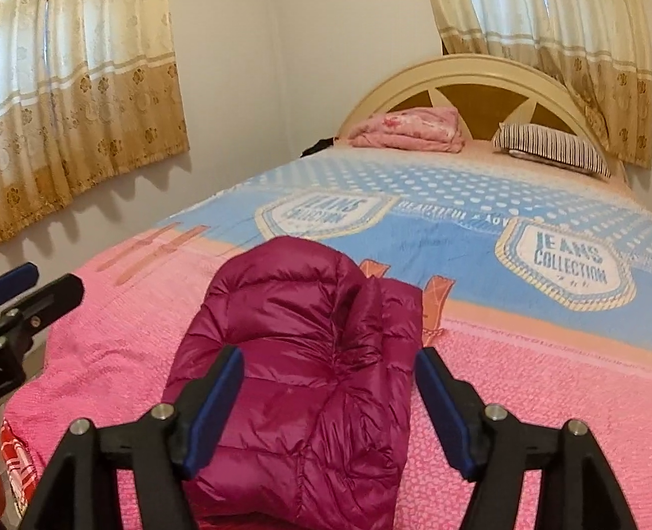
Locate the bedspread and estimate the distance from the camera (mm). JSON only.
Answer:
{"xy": [484, 210], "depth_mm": 675}

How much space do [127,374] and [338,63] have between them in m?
2.160

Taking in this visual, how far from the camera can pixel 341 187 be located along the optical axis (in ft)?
2.909

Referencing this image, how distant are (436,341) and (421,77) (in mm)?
1773

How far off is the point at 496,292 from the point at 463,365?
16.3 cm

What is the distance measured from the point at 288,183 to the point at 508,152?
3.652 ft

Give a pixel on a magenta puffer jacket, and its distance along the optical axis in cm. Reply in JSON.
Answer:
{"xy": [304, 371], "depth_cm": 23.2}

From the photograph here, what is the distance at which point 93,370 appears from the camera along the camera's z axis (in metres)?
0.331

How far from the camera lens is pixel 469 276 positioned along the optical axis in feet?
1.494

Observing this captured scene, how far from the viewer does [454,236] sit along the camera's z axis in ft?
1.858

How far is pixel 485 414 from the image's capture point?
6.6cm

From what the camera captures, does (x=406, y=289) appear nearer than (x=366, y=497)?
No

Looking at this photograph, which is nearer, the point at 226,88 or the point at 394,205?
the point at 394,205

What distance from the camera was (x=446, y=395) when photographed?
7.7cm

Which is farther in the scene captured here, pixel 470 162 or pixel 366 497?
pixel 470 162

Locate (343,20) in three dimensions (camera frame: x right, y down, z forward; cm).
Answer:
(11.9, -167.5, 161.4)

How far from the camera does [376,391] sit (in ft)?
0.685

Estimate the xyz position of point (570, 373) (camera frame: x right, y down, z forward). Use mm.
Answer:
(293, 128, 263)

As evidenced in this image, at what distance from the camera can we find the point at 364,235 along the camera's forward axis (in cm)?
60.2
